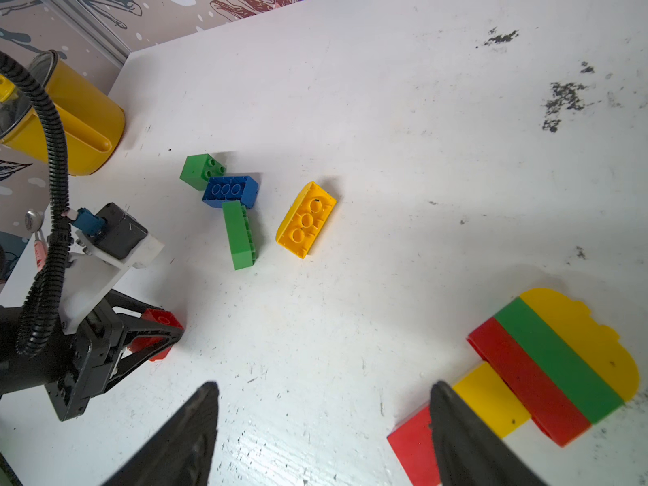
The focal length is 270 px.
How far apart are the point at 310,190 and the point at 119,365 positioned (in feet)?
0.77

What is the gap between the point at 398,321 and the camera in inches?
8.78

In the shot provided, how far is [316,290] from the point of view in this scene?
26.0 cm

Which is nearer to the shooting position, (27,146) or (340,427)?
(340,427)

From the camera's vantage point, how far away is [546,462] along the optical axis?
0.16 m

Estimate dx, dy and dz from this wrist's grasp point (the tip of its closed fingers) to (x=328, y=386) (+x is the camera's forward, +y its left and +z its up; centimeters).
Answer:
(13.3, -0.3, -6.2)

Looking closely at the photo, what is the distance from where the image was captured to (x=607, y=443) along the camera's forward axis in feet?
0.51

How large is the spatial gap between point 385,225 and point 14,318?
0.29 metres

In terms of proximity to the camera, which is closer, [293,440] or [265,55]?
[293,440]

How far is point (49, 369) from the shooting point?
204mm

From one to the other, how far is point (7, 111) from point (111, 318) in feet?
1.51

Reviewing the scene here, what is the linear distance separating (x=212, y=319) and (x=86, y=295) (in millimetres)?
116

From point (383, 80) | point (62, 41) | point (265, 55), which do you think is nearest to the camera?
point (383, 80)

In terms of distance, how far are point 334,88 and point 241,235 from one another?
0.674 ft

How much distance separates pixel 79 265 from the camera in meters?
0.21

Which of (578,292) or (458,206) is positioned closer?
(578,292)

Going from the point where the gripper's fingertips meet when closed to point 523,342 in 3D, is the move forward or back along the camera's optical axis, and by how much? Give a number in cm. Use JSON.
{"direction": "forward", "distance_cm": 6.5}

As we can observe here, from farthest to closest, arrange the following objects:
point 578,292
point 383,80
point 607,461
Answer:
point 383,80
point 578,292
point 607,461

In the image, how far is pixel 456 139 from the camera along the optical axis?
0.25m

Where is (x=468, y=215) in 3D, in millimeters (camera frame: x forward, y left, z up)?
(227, -121, 22)

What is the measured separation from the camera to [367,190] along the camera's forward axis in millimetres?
272

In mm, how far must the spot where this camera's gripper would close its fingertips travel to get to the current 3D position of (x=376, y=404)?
138

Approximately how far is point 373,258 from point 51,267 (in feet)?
0.76

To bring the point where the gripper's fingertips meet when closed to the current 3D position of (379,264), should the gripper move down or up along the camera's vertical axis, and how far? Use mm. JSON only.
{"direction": "up", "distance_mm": 32}

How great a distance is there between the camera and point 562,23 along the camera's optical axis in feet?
0.81

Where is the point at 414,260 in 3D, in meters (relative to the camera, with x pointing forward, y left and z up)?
(0.233, -0.077, -0.013)

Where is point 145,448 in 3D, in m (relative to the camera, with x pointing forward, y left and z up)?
(0.067, 0.043, -0.047)
